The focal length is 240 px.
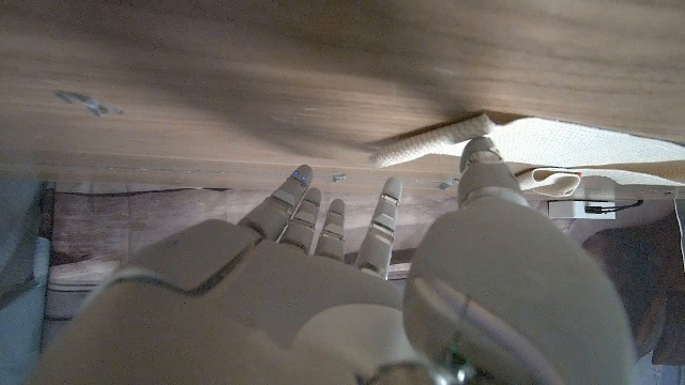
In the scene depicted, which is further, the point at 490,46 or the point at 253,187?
the point at 253,187

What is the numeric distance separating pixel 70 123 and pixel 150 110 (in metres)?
0.072

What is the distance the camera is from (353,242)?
608mm

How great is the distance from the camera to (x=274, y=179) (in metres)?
0.392

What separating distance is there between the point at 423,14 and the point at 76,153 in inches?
12.96

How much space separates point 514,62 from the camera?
81 millimetres

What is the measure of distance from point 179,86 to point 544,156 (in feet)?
0.812

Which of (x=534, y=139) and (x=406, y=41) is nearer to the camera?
(x=406, y=41)

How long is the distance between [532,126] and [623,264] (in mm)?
1001

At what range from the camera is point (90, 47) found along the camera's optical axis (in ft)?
0.256

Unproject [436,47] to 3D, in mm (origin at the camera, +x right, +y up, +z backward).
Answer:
(28, 45, -75)

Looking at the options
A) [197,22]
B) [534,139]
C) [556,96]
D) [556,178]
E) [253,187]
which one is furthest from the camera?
[253,187]

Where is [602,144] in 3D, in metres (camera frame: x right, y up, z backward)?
(0.175, 0.035, -0.163)

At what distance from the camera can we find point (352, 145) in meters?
0.183

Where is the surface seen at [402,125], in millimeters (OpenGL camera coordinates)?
(33, 41, -140)

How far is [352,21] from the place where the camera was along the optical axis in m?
0.065

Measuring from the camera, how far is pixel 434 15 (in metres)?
0.063

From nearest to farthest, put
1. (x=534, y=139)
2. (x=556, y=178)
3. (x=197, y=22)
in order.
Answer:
(x=197, y=22), (x=534, y=139), (x=556, y=178)

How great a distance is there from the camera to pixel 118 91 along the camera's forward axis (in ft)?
0.350

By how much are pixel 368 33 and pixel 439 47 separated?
2.3 centimetres

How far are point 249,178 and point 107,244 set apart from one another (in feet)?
1.485

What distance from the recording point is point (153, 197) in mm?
562

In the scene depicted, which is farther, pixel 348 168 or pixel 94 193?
pixel 94 193
